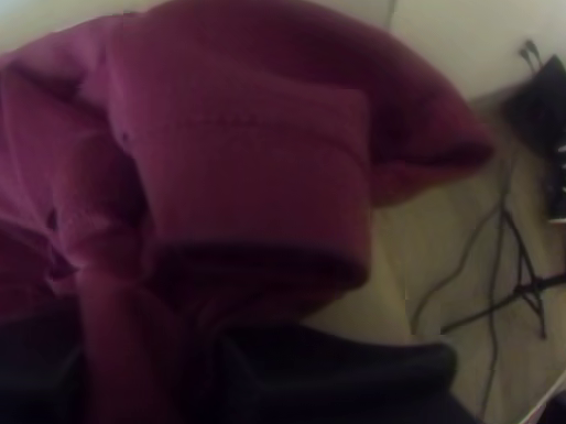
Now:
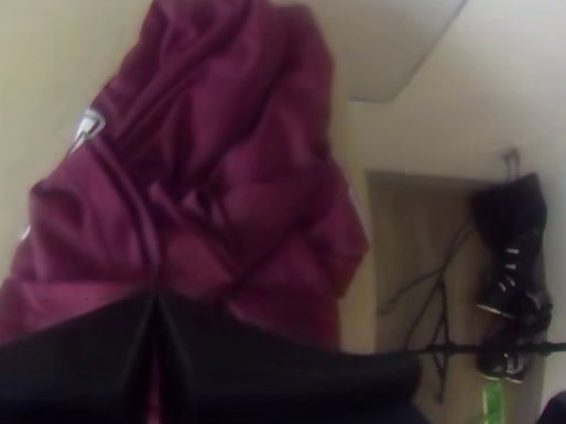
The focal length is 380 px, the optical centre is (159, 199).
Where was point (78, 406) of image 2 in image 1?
on the gripper
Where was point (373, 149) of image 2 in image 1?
hidden
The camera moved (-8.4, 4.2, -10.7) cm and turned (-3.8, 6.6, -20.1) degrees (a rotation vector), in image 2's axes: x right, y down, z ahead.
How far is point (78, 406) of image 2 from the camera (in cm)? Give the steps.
Match in image 1: it moves with the camera, so can't triangulate
Estimated depth ≈ 3.7 cm
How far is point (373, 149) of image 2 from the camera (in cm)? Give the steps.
Match in image 1: hidden, so can't triangulate
Estimated depth ≈ 86.0 cm
